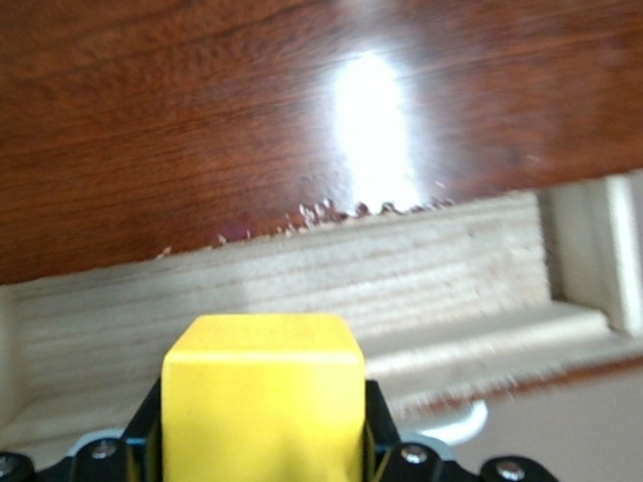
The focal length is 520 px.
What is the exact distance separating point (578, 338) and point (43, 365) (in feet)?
0.955

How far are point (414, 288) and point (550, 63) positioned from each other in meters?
0.146

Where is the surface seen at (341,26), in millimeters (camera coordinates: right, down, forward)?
(8, -86, 205)

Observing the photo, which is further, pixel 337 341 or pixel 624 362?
pixel 624 362

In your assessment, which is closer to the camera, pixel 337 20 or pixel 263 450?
pixel 263 450

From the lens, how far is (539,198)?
0.318m

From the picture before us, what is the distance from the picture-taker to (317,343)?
14.3 cm

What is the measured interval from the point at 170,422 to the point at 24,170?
12.1 cm

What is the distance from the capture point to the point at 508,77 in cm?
21.4

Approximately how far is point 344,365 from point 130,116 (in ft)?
0.422

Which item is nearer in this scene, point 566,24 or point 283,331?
point 283,331

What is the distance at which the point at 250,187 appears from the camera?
0.670 feet

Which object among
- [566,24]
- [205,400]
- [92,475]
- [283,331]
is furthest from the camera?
[566,24]

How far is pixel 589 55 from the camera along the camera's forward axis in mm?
217

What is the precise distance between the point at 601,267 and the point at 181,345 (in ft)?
0.806

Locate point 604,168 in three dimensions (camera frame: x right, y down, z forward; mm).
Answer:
(118, -30, 219)

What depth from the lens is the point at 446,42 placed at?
210 millimetres

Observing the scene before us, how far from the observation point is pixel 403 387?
26.3cm

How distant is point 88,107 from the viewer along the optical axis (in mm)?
194

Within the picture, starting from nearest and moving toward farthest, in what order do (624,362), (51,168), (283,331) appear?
1. (283,331)
2. (51,168)
3. (624,362)

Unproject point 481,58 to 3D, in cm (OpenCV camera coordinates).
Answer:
(6.6, -7.5, 21.2)

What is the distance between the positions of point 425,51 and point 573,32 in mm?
64

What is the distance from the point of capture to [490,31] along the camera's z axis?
21.2 cm
